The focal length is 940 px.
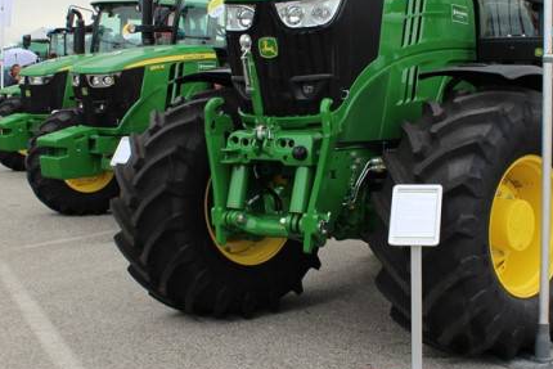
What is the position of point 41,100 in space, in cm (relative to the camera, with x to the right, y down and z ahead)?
(-284, -102, 1166)

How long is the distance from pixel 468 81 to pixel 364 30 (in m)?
0.78

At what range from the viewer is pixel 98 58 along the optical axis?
394 inches

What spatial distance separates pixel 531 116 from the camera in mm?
4708

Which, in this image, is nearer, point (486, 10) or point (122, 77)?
point (486, 10)

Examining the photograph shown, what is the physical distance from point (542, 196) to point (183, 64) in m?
5.94

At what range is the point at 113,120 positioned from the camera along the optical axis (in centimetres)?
955

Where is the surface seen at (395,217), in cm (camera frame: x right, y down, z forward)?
(53, 15, 420)

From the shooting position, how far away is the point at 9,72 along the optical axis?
88.4ft

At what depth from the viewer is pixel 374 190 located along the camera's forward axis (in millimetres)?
4942

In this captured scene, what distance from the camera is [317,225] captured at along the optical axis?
4581 mm

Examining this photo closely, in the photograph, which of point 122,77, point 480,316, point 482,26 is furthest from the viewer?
point 122,77

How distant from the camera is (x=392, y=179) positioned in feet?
14.7

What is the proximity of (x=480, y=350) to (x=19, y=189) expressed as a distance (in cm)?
906

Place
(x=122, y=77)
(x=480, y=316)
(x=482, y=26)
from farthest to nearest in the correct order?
1. (x=122, y=77)
2. (x=482, y=26)
3. (x=480, y=316)

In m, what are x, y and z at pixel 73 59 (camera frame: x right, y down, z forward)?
(-2.49, -1.54, 11.75)

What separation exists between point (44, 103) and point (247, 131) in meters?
7.09

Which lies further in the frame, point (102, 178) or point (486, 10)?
point (102, 178)

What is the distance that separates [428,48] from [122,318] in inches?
97.3

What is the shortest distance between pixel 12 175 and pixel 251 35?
387 inches

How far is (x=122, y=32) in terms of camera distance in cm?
1343

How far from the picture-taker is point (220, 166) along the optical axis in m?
5.21
